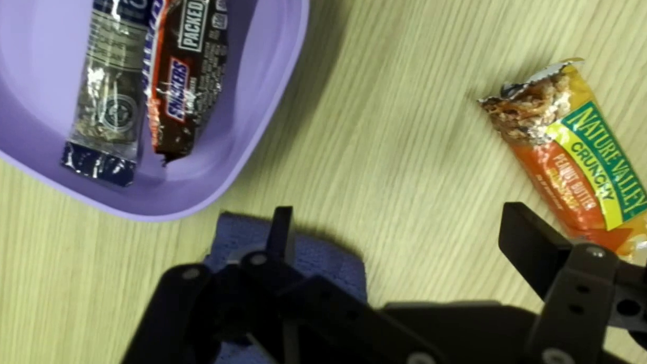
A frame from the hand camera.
From the viewpoint of this photo, the pale wood-grain table at column 406, row 127 is 21.8cm away.
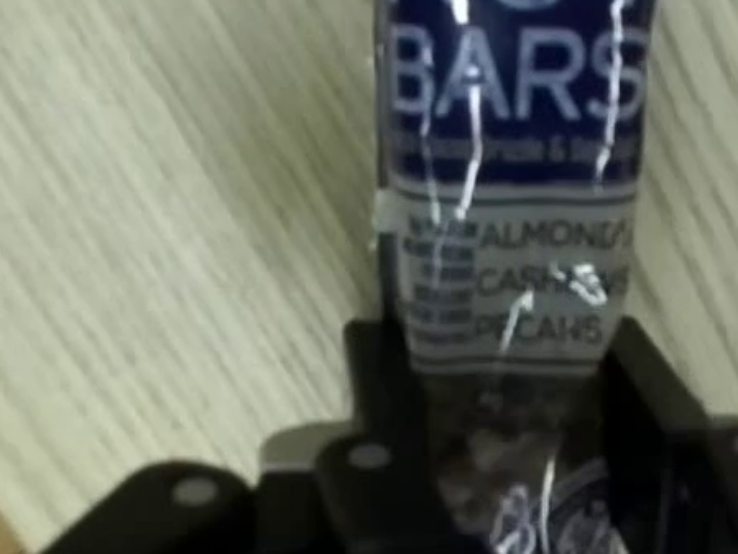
From the viewpoint of this photo, the surface at column 268, row 370 is 19.5cm away.
